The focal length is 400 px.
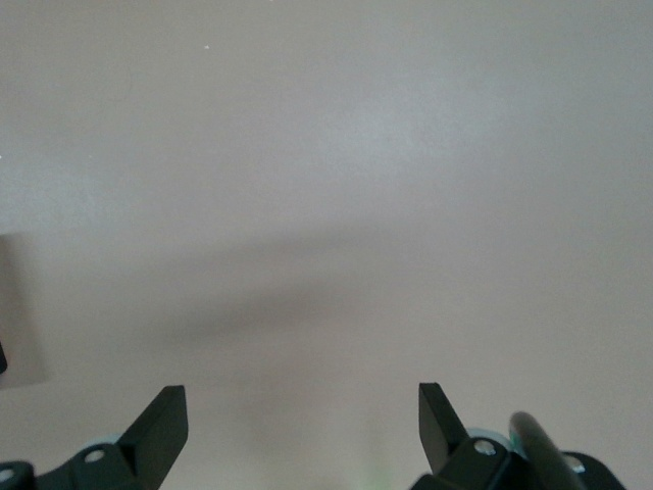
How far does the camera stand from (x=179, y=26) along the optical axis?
0.561 m

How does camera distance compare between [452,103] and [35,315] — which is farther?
[35,315]

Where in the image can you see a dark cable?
(546, 453)

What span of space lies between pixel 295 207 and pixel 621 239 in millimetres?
497

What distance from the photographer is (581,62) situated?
55.2 cm

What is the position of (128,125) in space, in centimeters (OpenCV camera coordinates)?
(-30.1, -18.2, 58.7)

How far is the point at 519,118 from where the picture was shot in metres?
0.568

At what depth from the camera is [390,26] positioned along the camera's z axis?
21.72 inches

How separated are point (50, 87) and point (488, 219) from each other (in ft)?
2.242

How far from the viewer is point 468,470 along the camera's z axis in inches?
3.76

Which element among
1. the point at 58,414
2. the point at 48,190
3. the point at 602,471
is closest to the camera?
the point at 602,471

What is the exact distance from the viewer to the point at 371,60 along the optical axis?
0.561 m

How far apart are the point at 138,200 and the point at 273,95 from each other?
26.3cm

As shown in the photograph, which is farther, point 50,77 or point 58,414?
point 58,414

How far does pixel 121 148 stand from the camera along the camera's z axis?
594 millimetres

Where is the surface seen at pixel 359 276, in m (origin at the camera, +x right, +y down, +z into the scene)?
(0.047, 0.046, 0.616)

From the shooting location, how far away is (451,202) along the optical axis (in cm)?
59.2

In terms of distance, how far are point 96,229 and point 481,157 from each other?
0.600m
